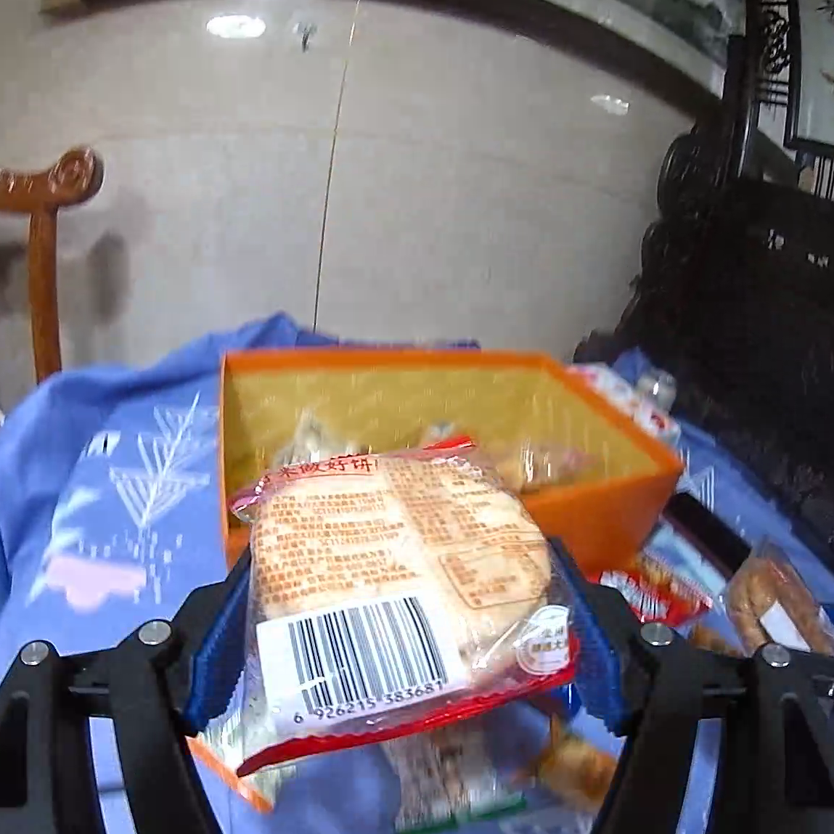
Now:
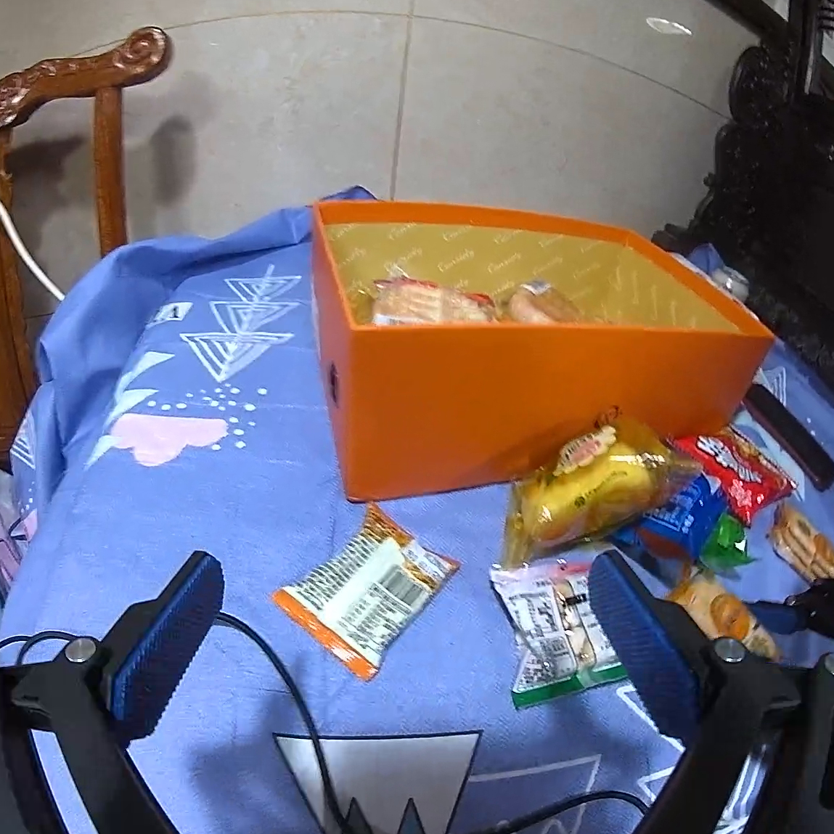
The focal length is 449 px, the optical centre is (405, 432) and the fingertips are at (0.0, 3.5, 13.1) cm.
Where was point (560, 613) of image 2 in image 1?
[437, 763]
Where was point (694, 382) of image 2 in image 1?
[601, 521]
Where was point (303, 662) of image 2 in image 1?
[213, 795]
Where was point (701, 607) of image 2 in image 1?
[569, 769]
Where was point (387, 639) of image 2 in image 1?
[282, 781]
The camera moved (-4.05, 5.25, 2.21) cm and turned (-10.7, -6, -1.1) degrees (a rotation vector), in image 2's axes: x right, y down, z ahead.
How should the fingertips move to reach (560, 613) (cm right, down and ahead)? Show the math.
In image 1: (437, 763)
Lens distortion: too large to triangulate
Depth ≈ 19.8 cm
Right of the camera ≈ 7.6 cm
Down from the camera ≈ 8.9 cm
Offset = (right, down, depth) − fingertips = (7.6, 8.9, 19.8) − (0.0, 3.5, 13.1) = (7.6, 5.4, 6.7) cm
Between the fingers? no
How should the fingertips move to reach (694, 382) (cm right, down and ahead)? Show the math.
In image 1: (601, 521)
Lens distortion: too large to triangulate
Depth ≈ 26.2 cm
Right of the camera ≈ 19.9 cm
Down from the camera ≈ -3.5 cm
Offset = (right, down, depth) − fingertips = (19.9, -3.5, 26.2) − (0.0, 3.5, 13.1) = (19.9, -7.0, 13.1) cm
Between the fingers? no
